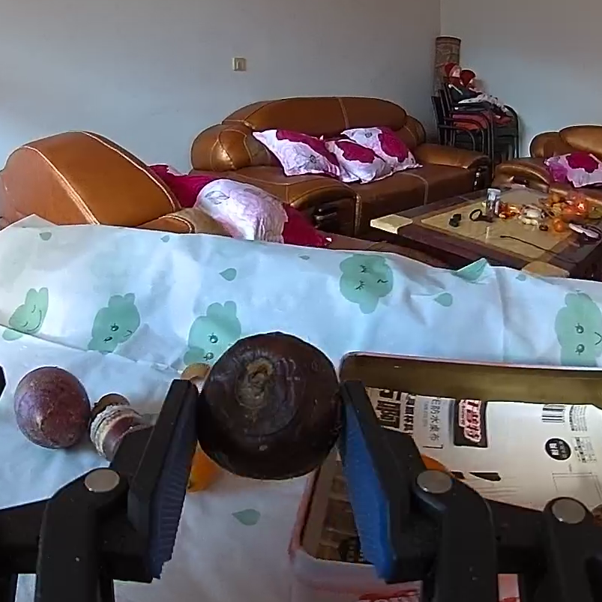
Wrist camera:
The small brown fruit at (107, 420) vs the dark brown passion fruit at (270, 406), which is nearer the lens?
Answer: The dark brown passion fruit is nearer the lens.
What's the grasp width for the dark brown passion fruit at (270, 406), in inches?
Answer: 1.4 inches wide.
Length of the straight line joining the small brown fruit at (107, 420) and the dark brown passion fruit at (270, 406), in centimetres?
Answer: About 17.4 centimetres, straight-line.
